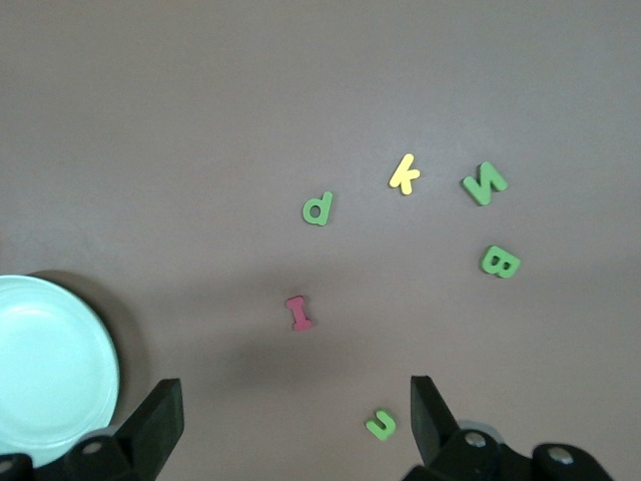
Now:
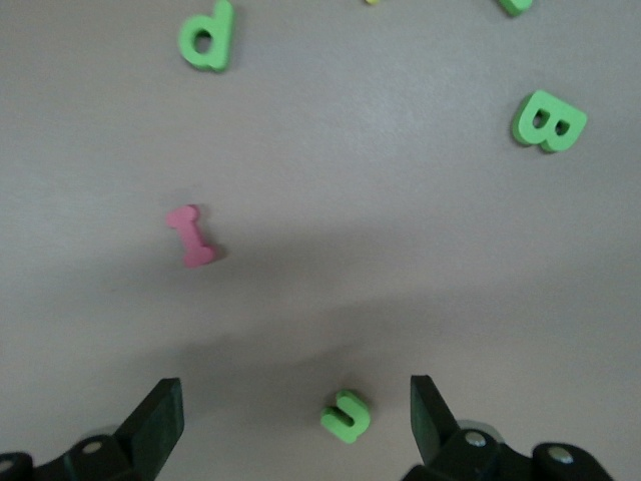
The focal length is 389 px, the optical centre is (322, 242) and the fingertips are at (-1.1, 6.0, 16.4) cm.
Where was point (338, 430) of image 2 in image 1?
[376, 431]
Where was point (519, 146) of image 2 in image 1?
[483, 273]
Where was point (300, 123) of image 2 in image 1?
[365, 254]
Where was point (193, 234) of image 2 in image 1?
[300, 312]
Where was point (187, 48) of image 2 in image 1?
[306, 214]
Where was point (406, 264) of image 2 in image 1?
[419, 334]
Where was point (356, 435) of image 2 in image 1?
[386, 435]
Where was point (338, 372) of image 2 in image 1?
[377, 396]
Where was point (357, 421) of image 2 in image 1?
[387, 426]
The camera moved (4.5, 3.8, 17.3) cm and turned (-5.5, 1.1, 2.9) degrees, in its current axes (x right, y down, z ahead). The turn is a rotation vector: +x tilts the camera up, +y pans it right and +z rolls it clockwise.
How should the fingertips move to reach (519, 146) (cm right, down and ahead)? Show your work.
Same point in image 1: (483, 273)
Lens distortion: small
Without the rotation = (483, 273) rotated by (5.5, -1.1, -2.9) degrees = (474, 228)
Shift in y = 228 − 146 = 82 px
Pixels from centre = 228 − 242 = -14 px
Depth = (focal length × move down − pixels from centre × move ahead) ÷ shift = (389 × 3.8 − (-14) × 17.3) ÷ 82 = (1478.2 − (-242.2)) ÷ 82 = 1720.4 ÷ 82 = 21.0 cm
Right of the camera = (x − centre x) × depth ÷ focal length = (519 − 322) × 21.0 ÷ 389 = 10.6 cm
Down from the camera = (y − centre y) × depth ÷ focal length = (146 − 242) × 21.0 ÷ 389 = -5.2 cm
Offset = (right, down, depth) − fingertips = (10.6, -5.2, 21.0) − (-1.1, 6.0, 16.4) = (11.7, -11.2, 4.6) cm
Would the fingertips close on that exact spot? no
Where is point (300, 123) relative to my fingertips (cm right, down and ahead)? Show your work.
Same point in image 1: (365, 254)
Lens distortion: small
Without the rotation = (365, 254) rotated by (5.5, -1.1, -2.9) degrees = (357, 215)
Shift in y = 215 − 123 = 92 px
Pixels from centre = 215 − 242 = -27 px
Depth = (focal length × move down − pixels from centre × move ahead) ÷ shift = (389 × 3.8 − (-27) × 17.3) ÷ 92 = (1478.2 − (-467.1)) ÷ 92 = 1945.3 ÷ 92 = 21.1 cm
Right of the camera = (x − centre x) × depth ÷ focal length = (300 − 322) × 21.1 ÷ 389 = -1.2 cm
Down from the camera = (y − centre y) × depth ÷ focal length = (123 − 242) × 21.1 ÷ 389 = -6.5 cm
Offset = (right, down, depth) − fingertips = (-1.2, -6.5, 21.1) − (-1.1, 6.0, 16.4) = (-0.1, -12.5, 4.7) cm
Would the fingertips close on that exact spot? no
